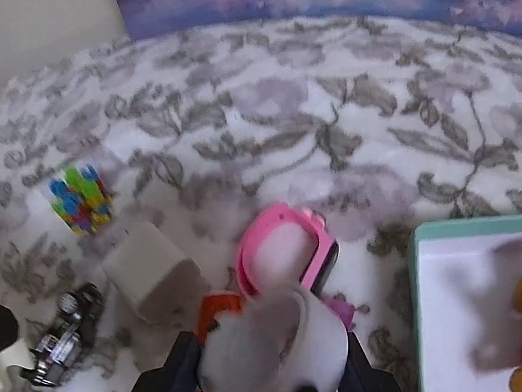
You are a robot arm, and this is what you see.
Question: After a 180-degree roll of the camera about its lens axis, is the white charger block at (154, 280) pictured to the left or right of the black toy car?
(A) left
(B) right
Answer: A

Question: After turning this image a quarter turn counterclockwise, is the pink watch below or above the white charger block at (154, 280)?
(A) below
(B) above
Answer: B

Question: Suppose the image is rotated 180 degrees. Which of the pink watch or the black toy car would end up nearer the bottom edge?
(A) the black toy car
(B) the pink watch
Answer: B

Question: Facing the same way as the lens, would the black toy car be off to your right or left?
(A) left
(B) right
Answer: A

Question: If only the right half of the picture were kept, would the part of the teal-rimmed tray at (419, 302) be cropped out?
(A) yes
(B) no
Answer: B

Question: With sorted(objs, key=lambda o: o.x), would the teal-rimmed tray at (419, 302) appear after or before a detection at the image's centre column?
(A) after
(B) before
Answer: A

